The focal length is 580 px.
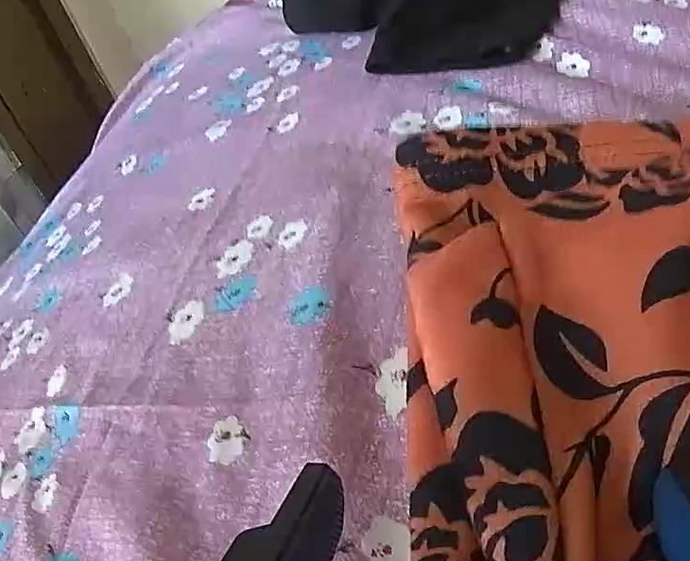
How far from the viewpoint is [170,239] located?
0.356m

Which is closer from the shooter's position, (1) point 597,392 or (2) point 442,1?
(1) point 597,392

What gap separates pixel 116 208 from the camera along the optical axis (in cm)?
43.3

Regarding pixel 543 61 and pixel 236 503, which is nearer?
pixel 236 503

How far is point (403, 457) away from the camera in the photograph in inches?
7.06

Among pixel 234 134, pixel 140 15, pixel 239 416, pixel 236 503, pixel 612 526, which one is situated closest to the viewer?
pixel 612 526

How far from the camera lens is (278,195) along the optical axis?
335 mm

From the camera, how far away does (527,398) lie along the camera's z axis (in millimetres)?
126

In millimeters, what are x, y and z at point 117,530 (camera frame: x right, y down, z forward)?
(-95, 93, 202)

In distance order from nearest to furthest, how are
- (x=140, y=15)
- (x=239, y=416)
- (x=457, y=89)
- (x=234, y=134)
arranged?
(x=239, y=416) → (x=457, y=89) → (x=234, y=134) → (x=140, y=15)

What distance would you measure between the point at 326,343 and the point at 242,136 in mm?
241

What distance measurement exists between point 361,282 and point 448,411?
0.393ft

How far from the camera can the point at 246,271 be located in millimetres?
293

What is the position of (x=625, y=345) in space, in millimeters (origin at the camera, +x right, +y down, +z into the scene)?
(65, 15, 123)

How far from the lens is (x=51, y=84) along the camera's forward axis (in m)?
0.884

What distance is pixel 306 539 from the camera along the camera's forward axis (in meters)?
0.101

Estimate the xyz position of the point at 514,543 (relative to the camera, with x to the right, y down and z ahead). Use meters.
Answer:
(0.032, 0.052, 0.103)

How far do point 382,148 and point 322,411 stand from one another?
17.6cm

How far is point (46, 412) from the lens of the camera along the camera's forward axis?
282 millimetres

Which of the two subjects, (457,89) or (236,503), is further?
(457,89)

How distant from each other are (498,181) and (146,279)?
0.732ft

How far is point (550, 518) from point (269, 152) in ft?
1.045

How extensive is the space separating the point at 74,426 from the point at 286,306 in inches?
5.02
